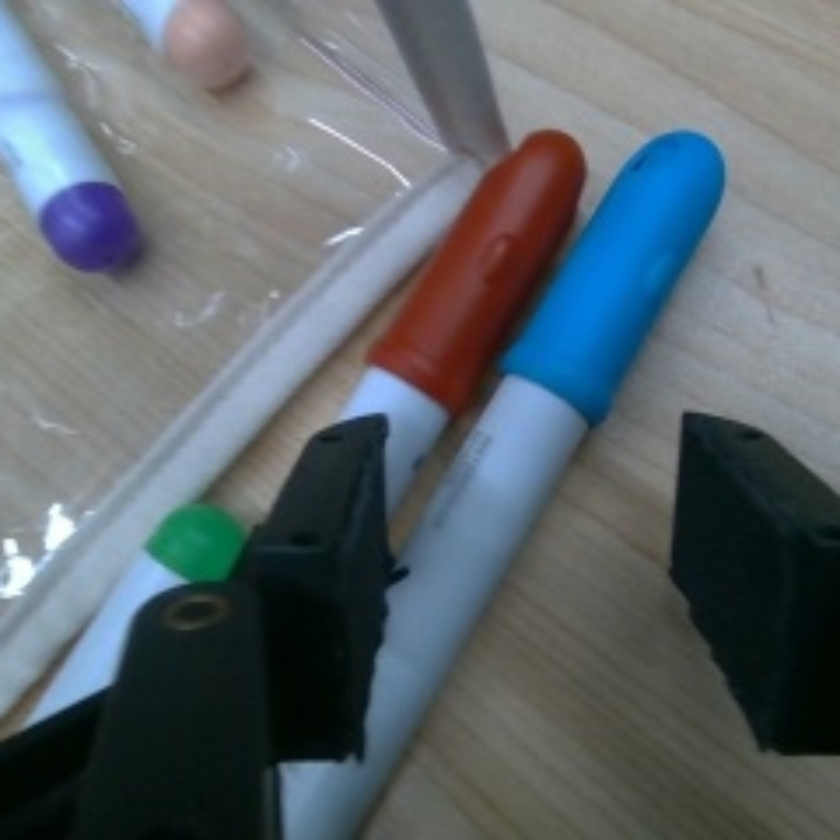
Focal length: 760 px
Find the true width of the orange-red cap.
~0.015 m
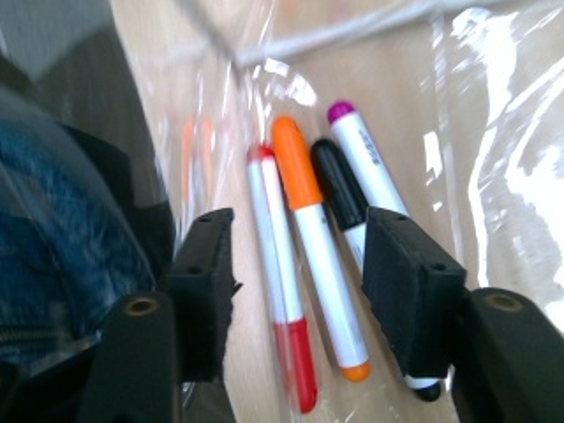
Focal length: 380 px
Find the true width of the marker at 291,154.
~0.014 m
